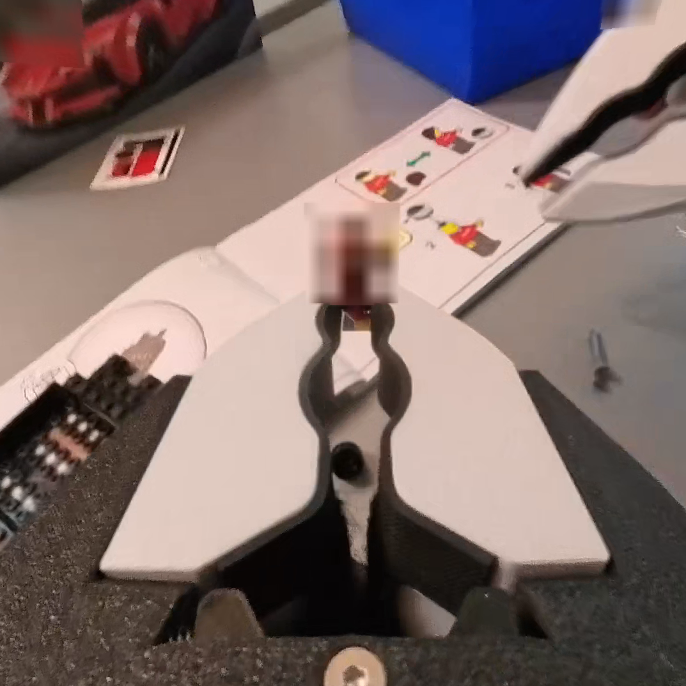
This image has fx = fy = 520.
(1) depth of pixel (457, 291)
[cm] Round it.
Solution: 23 centimetres.
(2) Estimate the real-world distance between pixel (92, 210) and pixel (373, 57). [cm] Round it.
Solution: 25 centimetres.
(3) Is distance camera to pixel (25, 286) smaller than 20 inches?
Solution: Yes.
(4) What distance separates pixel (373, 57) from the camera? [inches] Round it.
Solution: 16 inches.
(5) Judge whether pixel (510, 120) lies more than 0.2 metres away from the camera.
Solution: Yes.
